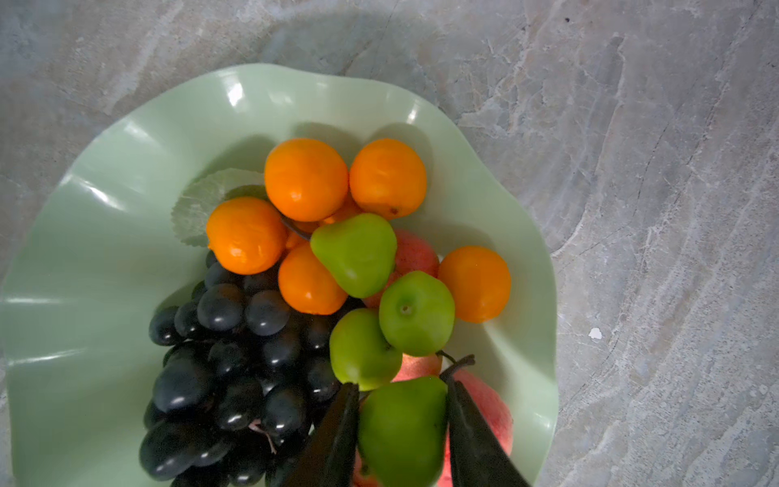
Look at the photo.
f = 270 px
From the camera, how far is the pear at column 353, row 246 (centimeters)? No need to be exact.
10 centimeters.
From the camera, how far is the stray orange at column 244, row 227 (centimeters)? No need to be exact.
11 centimeters.
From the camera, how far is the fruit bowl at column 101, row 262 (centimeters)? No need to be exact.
12 centimeters.
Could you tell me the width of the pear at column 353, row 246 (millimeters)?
28 millimeters.
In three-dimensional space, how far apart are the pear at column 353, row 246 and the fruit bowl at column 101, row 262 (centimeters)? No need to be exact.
11 centimeters.
